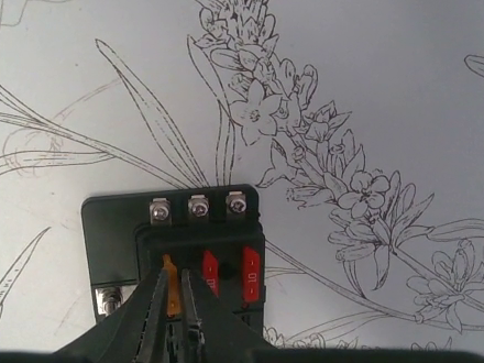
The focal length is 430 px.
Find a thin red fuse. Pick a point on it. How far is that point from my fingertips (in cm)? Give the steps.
Where the fingertips would meet: pixel (164, 279), depth ≈ 14.9 cm
Thin red fuse: pixel (251, 257), depth ≈ 16.3 cm
Ahead = object depth - fingertip depth = 16.3 - 14.9 = 1.4 cm
Right of the fingertips ≈ 3.2 cm
Down from the fingertips ≈ -0.6 cm
Total distance = √(ahead² + right² + down²) = √(1.4² + 3.2² + (-0.6)²) = 3.5 cm
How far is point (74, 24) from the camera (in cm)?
14.9
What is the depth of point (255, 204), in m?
0.18
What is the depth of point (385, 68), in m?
0.17
